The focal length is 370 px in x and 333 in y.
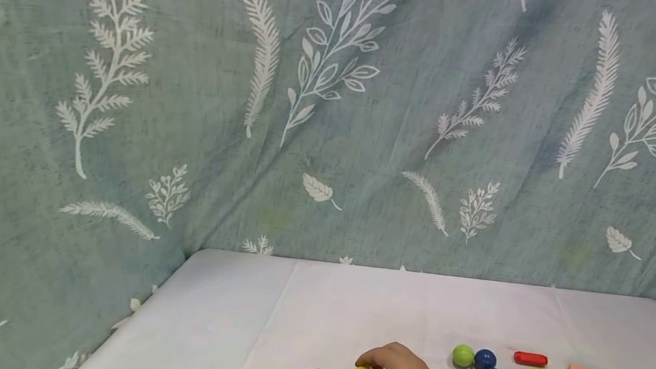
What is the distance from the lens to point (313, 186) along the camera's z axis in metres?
0.763

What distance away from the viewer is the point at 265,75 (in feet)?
2.080

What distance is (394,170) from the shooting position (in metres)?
0.682

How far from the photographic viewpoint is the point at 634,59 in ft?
1.723

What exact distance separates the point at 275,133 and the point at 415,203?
301mm

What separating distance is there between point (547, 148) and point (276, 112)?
497 mm

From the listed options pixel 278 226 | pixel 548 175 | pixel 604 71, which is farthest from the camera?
pixel 278 226

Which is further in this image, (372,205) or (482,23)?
(372,205)

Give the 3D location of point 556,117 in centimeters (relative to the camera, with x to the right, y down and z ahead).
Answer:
(40.0, -13.2, 59.1)

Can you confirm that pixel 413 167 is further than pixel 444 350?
Yes

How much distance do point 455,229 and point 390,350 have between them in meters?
0.324

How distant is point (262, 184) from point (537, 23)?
23.63 inches

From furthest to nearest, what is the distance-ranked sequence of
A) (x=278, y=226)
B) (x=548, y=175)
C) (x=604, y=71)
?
1. (x=278, y=226)
2. (x=548, y=175)
3. (x=604, y=71)

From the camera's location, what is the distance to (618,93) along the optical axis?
1.807 ft

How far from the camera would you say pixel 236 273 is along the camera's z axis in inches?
31.61

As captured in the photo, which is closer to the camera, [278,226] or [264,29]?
[264,29]

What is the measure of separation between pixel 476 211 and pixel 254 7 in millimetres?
536

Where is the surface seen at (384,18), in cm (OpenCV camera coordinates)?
(9.0, -29.3, 59.1)

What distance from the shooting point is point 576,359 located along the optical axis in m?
0.545

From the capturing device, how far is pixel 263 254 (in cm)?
85.4

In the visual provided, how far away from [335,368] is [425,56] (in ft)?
1.848

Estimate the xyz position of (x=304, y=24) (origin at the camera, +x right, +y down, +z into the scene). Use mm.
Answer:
(-35, -282, 616)

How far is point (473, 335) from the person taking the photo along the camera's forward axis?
0.607m
